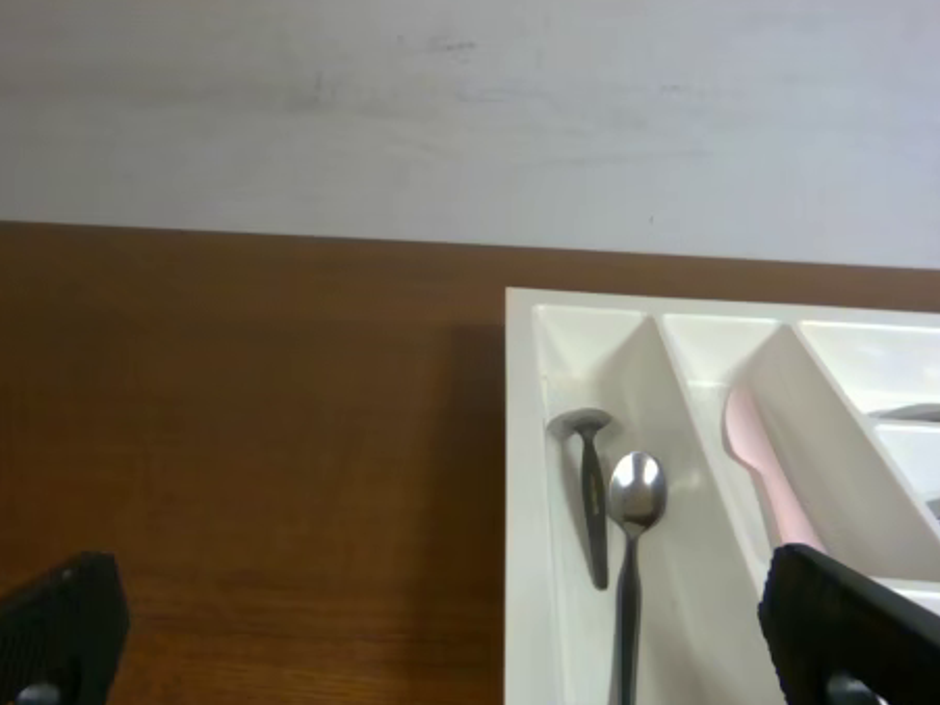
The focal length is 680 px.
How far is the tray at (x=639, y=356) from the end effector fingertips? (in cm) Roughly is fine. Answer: 34 cm
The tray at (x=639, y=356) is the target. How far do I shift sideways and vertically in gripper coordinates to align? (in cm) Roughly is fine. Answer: 12 cm to the right, 12 cm down
